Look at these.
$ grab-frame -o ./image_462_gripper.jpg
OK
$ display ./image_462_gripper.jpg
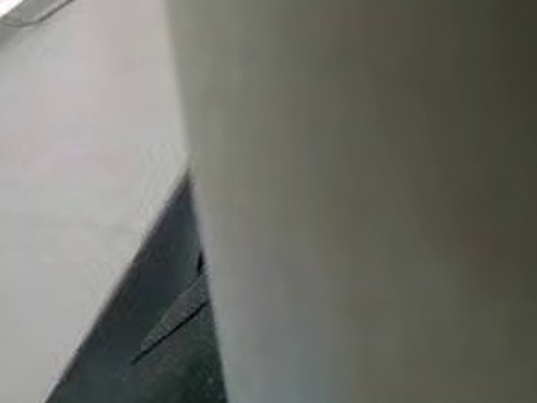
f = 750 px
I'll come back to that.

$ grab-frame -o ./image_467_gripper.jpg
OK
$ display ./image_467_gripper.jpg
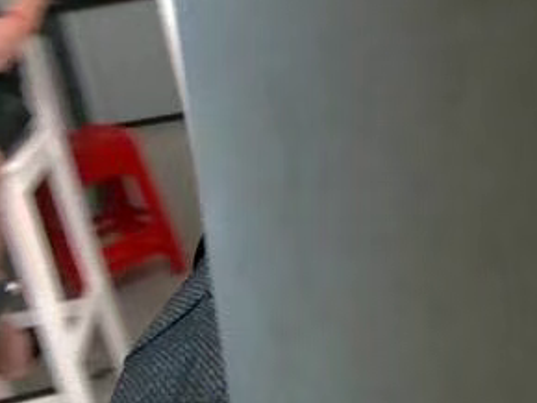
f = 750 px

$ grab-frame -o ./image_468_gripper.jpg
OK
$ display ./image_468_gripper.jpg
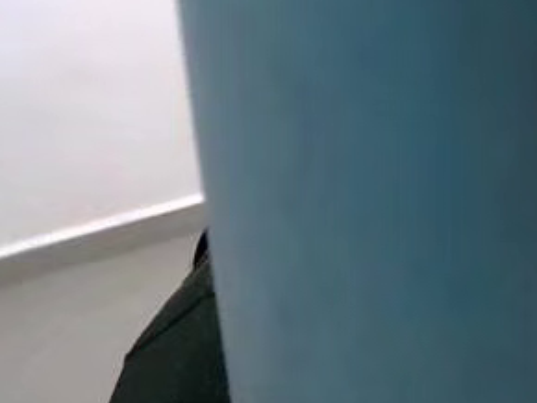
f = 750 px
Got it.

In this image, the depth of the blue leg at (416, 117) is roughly 4.8 centimeters.
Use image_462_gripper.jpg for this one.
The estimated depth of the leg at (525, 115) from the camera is 4.4 centimeters.
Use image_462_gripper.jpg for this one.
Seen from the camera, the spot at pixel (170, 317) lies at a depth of 8.1 centimeters.
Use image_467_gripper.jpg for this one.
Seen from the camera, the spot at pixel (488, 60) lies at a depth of 4.5 centimeters.
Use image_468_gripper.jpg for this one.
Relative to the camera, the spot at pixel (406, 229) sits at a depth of 5.1 centimeters.
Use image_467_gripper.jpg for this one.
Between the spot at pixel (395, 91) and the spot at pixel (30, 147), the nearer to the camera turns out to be the spot at pixel (395, 91).
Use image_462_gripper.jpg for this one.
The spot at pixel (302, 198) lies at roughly 5.5 centimeters from the camera.
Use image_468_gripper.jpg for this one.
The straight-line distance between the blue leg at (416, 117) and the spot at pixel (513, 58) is 0.7 centimeters.
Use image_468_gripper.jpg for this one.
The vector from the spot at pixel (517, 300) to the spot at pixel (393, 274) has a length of 0.9 centimeters.
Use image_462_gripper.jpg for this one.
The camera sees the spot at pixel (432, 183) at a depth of 4.8 centimeters.
